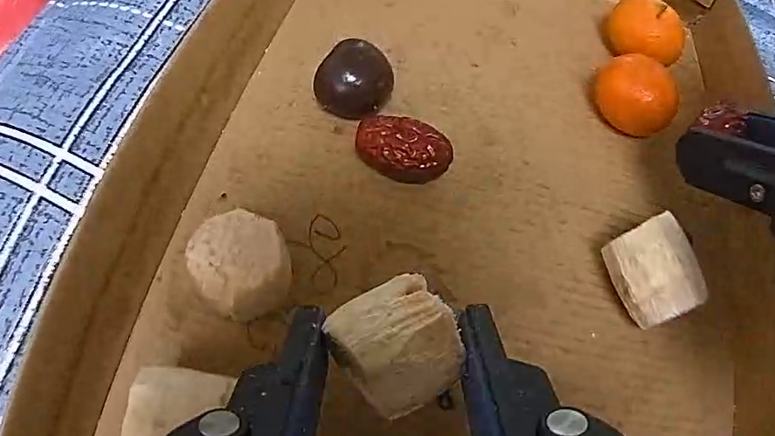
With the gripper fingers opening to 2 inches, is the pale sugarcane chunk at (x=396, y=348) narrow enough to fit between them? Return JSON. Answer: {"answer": true}
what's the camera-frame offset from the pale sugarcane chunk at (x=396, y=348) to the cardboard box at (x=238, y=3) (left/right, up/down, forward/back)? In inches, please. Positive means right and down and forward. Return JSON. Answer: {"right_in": -2.1, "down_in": -3.6, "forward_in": 2.8}
